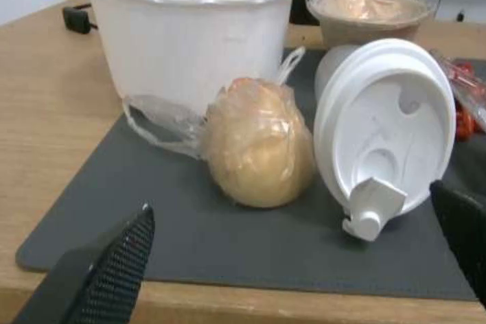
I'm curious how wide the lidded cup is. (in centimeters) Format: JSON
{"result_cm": 8.6}
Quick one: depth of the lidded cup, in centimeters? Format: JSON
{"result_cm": 20.1}
